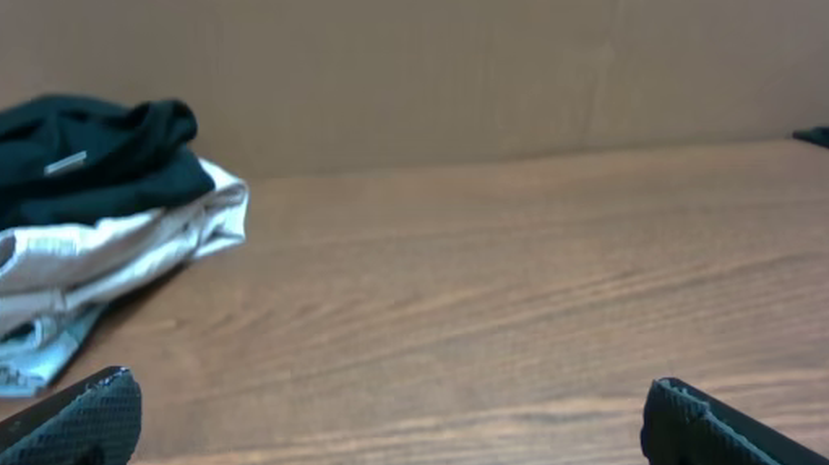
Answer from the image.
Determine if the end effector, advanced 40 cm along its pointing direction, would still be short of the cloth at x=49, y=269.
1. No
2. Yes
1.

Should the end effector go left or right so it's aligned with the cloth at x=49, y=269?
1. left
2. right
1.

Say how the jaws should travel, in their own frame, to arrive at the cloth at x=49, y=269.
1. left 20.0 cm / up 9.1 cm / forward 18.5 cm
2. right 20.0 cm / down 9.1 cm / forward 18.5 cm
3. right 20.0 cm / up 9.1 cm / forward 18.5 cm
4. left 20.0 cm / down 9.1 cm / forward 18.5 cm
4.

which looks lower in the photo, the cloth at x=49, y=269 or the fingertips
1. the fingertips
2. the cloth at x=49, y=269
1.

